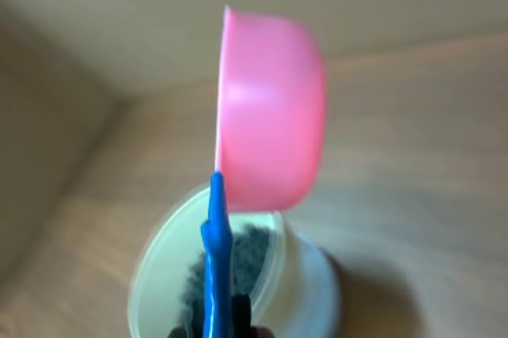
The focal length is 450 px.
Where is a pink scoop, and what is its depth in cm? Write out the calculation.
Pixel: (271, 81)
Endpoints: (217, 108), (325, 113)
Size in the image = sqrt((325 - 217)^2 + (113 - 108)^2) = 108 px
Actual size: about 3.6 cm
Distance from the camera = focal length * actual size / size in the image = 450 * 3.6 / 108 = 15.0 cm
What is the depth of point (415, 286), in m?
0.348
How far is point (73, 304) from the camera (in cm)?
72.1
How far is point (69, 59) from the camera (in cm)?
101.8
